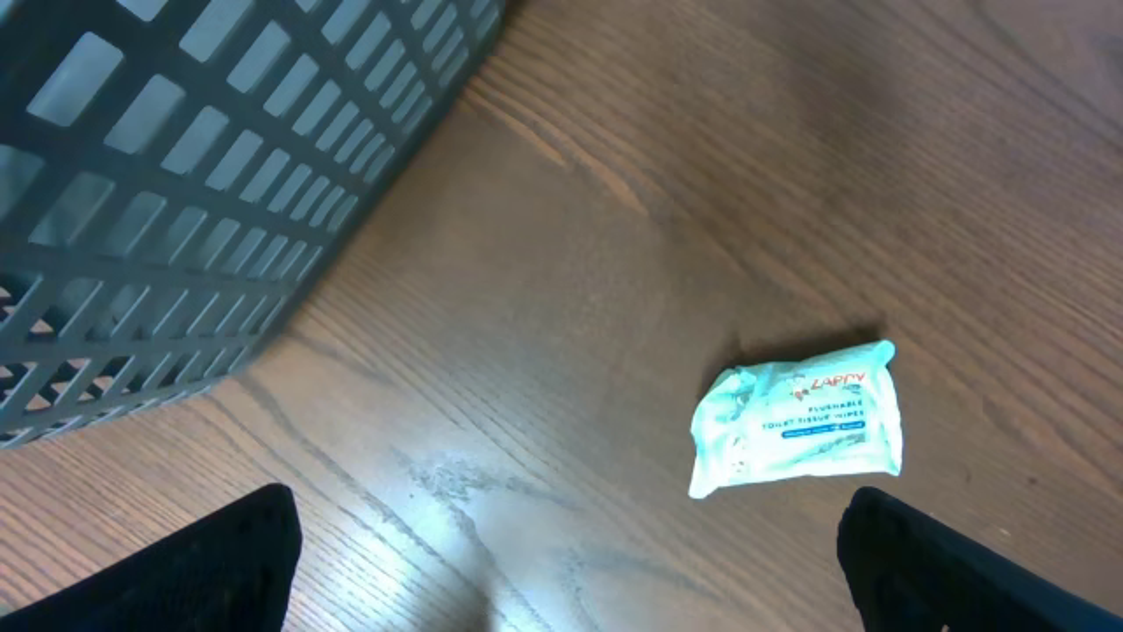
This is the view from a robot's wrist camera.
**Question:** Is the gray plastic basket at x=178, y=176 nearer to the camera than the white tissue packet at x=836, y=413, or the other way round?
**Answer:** the gray plastic basket

